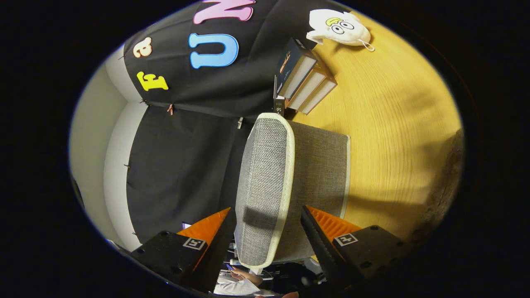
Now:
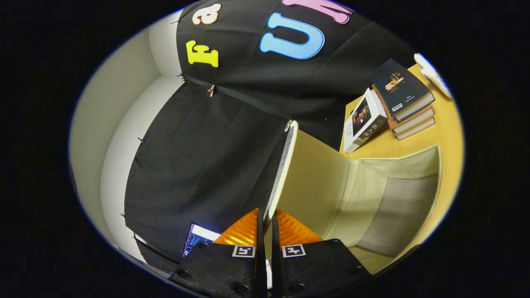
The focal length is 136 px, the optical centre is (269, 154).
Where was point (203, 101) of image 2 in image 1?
[166, 120]
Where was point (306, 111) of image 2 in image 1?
[252, 106]
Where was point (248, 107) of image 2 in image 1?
[203, 116]
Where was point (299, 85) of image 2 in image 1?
[235, 87]
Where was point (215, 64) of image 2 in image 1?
[165, 87]
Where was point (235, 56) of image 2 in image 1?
[178, 77]
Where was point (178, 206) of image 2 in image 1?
[171, 213]
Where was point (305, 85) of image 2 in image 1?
[240, 86]
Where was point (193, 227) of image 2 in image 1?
[184, 226]
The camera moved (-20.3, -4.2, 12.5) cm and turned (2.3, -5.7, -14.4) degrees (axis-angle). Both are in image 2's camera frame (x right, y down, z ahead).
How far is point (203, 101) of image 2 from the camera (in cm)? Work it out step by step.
Same point in image 1: (166, 120)
Lens distortion: too large to triangulate
Depth by eye ≈ 99.5 cm
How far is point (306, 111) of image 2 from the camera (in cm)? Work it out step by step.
Same point in image 1: (252, 106)
Lens distortion: too large to triangulate
Depth by eye ≈ 90.7 cm
